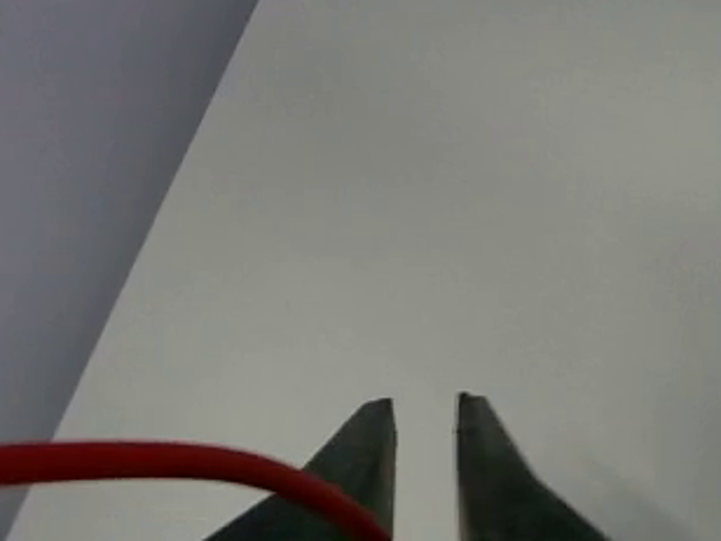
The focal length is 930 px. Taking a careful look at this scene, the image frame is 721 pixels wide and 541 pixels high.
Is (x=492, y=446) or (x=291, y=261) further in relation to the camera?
(x=291, y=261)

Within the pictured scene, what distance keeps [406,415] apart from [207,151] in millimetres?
227

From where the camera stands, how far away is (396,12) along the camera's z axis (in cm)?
35.9

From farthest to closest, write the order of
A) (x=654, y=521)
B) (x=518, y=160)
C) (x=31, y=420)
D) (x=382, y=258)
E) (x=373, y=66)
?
1. (x=31, y=420)
2. (x=373, y=66)
3. (x=382, y=258)
4. (x=518, y=160)
5. (x=654, y=521)

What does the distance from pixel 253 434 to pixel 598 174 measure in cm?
16.5

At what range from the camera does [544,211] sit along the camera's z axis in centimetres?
25.8

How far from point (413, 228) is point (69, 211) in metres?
0.307

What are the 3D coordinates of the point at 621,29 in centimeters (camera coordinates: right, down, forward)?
(7.4, -6.8, 25.7)

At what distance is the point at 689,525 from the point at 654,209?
7.9 centimetres

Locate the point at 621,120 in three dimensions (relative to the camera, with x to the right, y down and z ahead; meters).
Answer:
(0.071, -0.041, 0.246)

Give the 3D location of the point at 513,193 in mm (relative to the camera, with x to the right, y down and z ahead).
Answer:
(45, -23, 270)

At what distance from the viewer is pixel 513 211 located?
10.56 inches

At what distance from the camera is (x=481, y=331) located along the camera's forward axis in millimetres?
263

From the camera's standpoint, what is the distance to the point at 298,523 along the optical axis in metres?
0.094

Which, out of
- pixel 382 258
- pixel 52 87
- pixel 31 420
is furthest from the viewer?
pixel 31 420

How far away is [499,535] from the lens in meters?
0.087

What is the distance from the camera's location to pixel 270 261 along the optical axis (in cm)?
37.6

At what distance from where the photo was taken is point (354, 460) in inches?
4.49

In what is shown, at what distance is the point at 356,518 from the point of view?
97 mm

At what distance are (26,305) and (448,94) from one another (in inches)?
13.53

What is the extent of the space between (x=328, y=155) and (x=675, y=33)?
15.8cm

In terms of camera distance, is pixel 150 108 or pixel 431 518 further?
pixel 150 108

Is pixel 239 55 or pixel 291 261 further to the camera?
pixel 239 55
